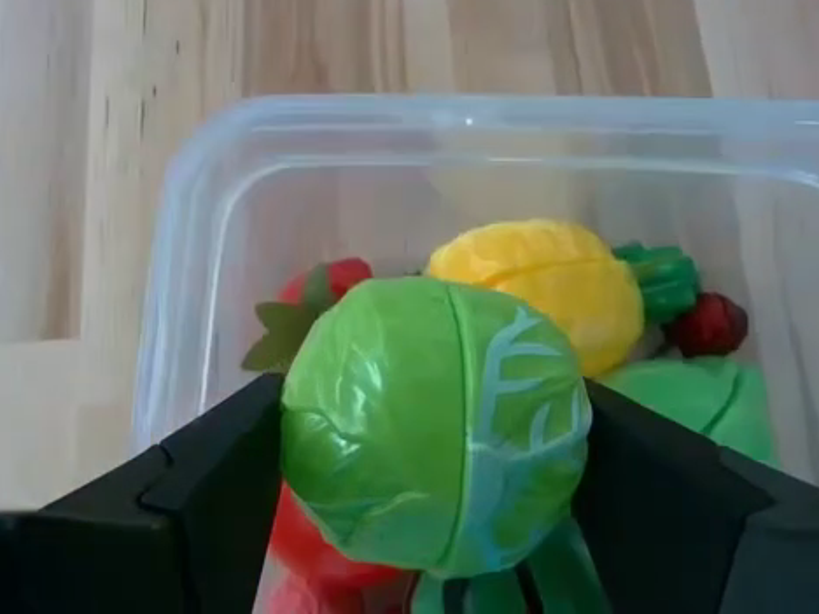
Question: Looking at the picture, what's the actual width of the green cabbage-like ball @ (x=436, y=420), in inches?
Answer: 2 inches.

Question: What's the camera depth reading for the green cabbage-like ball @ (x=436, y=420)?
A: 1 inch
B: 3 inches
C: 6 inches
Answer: B

